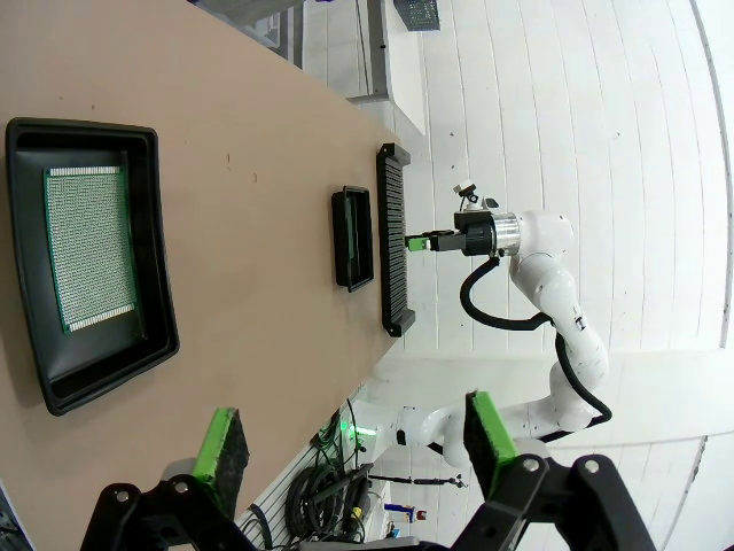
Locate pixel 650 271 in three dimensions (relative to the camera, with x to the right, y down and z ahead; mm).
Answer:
(1488, -48, 1813)

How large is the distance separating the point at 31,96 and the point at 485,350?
2199mm

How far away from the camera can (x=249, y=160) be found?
477 mm

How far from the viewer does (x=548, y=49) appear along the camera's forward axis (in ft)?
6.074

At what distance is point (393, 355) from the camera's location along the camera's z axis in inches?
90.14

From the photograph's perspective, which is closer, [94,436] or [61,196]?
[61,196]

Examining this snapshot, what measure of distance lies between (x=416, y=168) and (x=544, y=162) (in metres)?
0.677

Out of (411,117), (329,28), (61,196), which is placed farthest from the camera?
(329,28)

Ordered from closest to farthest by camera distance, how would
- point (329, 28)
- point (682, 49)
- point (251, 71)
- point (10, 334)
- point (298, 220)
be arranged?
point (10, 334) < point (251, 71) < point (298, 220) < point (682, 49) < point (329, 28)

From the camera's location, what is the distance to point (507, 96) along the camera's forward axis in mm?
1959

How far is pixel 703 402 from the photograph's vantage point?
173.8cm

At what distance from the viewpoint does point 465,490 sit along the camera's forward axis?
223.6cm

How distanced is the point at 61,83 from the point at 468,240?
70.1 centimetres

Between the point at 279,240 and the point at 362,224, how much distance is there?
0.306 m

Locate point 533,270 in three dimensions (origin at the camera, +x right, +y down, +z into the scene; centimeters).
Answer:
(31.5, -1.9, 73.5)

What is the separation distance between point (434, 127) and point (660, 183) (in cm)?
126.3

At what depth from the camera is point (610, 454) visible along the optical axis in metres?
1.957

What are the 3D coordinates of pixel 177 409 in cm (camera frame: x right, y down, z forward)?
(-18.0, 12.3, 35.7)

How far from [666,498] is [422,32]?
3184mm

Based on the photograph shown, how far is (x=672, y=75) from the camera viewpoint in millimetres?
1629

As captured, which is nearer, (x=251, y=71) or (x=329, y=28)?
(x=251, y=71)

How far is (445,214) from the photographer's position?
213.3 centimetres

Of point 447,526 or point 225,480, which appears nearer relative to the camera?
point 225,480
